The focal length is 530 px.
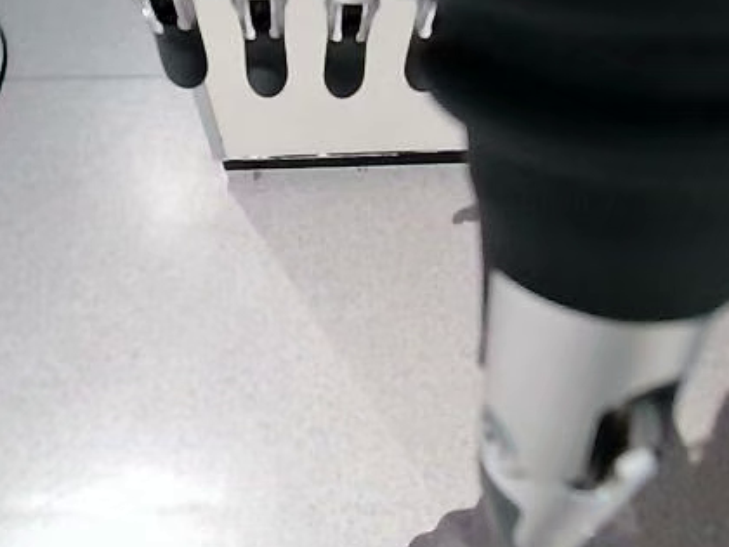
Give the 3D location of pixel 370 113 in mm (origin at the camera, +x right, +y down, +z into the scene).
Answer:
(5, -157, 524)

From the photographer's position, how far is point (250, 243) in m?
0.56

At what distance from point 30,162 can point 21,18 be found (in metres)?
0.25

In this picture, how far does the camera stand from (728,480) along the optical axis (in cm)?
49.6

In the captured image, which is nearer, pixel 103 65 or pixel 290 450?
pixel 290 450

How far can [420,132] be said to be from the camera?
559mm

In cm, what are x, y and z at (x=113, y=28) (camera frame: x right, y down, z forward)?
(-33.5, -32.7, 67.8)

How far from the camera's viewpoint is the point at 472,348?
522 millimetres

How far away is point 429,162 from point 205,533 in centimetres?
43.0

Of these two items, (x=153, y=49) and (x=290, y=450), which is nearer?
(x=290, y=450)

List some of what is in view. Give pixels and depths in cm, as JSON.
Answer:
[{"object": "pale floor", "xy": [106, 381], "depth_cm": 49.2}]

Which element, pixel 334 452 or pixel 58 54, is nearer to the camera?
pixel 334 452

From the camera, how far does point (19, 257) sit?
1.770 feet

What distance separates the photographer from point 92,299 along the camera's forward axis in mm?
524

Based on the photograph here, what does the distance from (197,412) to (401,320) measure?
21.4 cm

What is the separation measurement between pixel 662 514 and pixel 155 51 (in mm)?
732

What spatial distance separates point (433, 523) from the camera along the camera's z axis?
461 mm

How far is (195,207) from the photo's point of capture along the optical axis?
572 millimetres
